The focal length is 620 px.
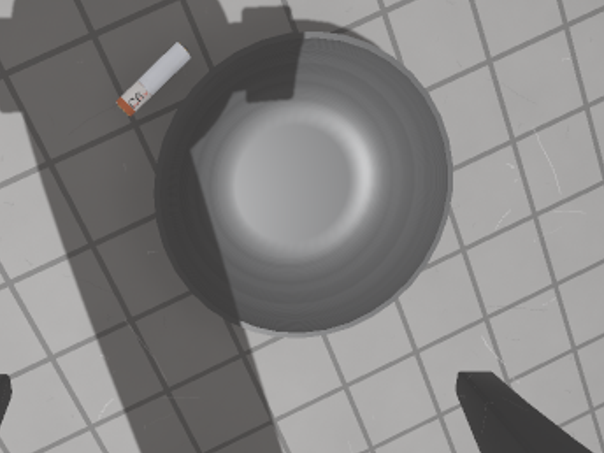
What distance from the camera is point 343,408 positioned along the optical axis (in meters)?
0.392

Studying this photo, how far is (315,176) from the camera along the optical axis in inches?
13.80

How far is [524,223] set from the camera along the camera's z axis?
0.398 m

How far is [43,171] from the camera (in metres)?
0.312

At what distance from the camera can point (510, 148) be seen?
385 millimetres

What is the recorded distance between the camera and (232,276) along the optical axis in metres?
0.338

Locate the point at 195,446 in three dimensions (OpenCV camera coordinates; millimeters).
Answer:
(-64, 133, 370)

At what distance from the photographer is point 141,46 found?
31.4cm

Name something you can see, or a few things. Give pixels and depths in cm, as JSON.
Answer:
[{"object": "bowl", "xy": [302, 185], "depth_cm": 35.0}, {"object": "battery", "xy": [153, 78], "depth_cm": 30.9}]

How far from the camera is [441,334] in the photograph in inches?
15.72

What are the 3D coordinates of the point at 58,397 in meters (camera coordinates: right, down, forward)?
(-0.138, 0.098, 0.340)
